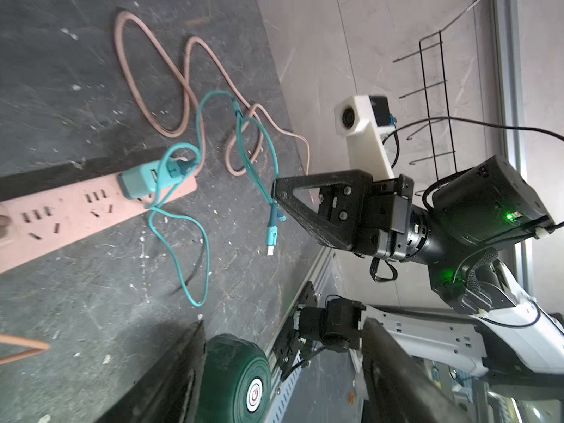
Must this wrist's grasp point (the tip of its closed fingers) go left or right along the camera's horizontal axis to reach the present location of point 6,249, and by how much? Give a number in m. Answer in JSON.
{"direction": "left", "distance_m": 0.197}

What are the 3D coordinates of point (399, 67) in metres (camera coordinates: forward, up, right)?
(0.549, 0.322, 0.280)

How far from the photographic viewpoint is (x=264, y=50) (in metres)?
0.57

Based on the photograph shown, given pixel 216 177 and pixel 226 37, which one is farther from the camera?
pixel 226 37

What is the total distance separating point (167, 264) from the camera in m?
0.30

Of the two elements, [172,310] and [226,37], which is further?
[226,37]

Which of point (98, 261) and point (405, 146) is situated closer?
point (98, 261)

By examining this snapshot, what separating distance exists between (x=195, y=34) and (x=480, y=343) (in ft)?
2.13

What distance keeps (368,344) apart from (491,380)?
0.44 m

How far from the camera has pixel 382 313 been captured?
0.46 m

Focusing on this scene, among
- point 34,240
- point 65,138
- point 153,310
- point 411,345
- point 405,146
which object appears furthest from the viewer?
point 405,146

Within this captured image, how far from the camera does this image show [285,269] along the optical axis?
0.54 metres

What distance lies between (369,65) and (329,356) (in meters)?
0.73

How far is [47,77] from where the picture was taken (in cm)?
21.7

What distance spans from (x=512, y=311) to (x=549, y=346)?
0.301 ft

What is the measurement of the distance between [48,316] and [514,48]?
785mm

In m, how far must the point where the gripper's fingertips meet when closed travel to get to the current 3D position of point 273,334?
0.42

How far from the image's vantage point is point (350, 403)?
777 mm

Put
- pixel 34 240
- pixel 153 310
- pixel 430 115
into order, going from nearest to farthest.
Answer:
pixel 34 240 < pixel 153 310 < pixel 430 115

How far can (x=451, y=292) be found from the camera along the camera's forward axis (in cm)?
24.5

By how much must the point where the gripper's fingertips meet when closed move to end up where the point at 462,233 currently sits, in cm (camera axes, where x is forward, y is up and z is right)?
(11.9, 2.9, 16.5)

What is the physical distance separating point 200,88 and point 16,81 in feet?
0.73

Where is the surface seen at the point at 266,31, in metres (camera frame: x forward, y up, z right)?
(0.640, 0.469, -0.042)

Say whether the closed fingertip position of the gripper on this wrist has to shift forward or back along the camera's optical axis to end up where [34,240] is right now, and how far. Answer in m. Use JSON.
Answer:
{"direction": "forward", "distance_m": 0.085}

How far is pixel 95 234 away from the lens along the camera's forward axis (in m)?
0.24

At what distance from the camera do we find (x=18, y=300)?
0.629 ft

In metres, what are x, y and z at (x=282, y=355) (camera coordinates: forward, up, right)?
(0.476, -0.264, 0.001)
